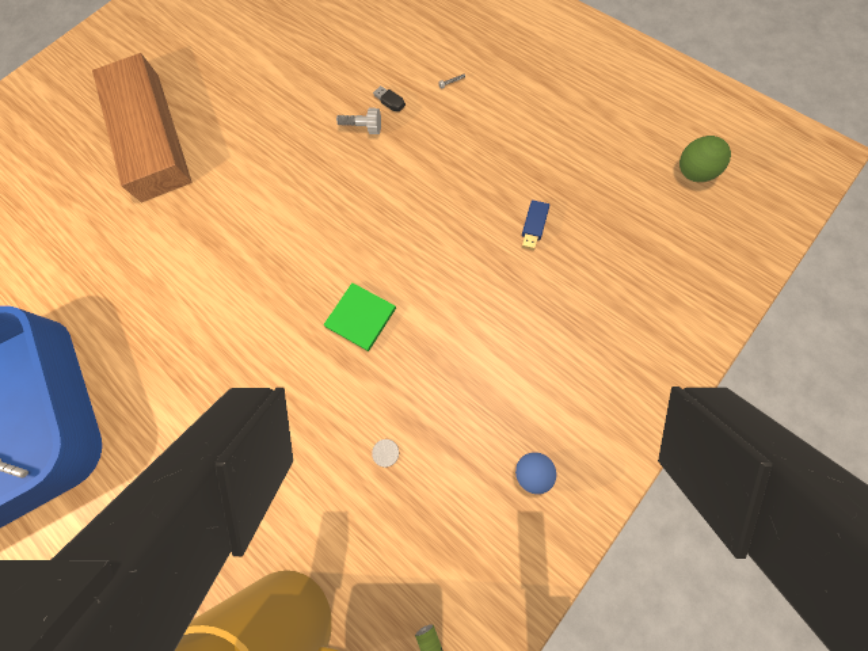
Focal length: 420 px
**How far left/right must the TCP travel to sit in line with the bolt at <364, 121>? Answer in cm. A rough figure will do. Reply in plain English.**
Lining my fingers up with the bolt at <364, 121> takes a sideways move of 9 centimetres to the left.

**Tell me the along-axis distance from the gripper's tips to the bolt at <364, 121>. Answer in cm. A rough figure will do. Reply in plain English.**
Measured along the approach axis, the fingertips are short of the bolt at <364, 121> by 36 centimetres.

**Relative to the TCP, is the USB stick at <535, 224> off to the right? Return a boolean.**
true

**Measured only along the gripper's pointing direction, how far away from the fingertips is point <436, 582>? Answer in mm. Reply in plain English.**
In the pointing direction, the distance still to close between the jaws and point <436, 582> is 135 millimetres.

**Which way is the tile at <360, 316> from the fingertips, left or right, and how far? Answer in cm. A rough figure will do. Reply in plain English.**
Compared with the fingertips, the tile at <360, 316> sits off to the side by 8 centimetres to the left.

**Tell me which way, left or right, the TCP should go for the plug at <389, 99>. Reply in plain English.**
From the hand's current position, the plug at <389, 99> is to the left.

